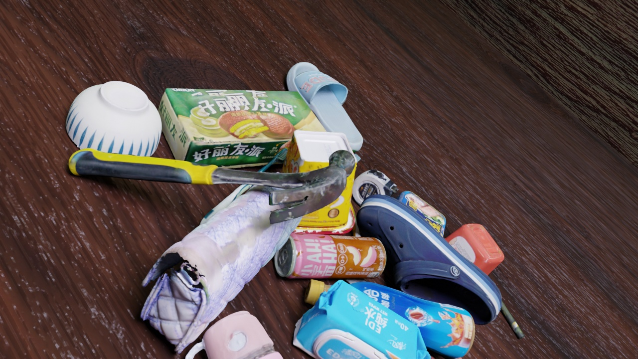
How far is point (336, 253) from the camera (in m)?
0.582
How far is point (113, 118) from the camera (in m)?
0.563
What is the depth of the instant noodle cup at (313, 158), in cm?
63.7
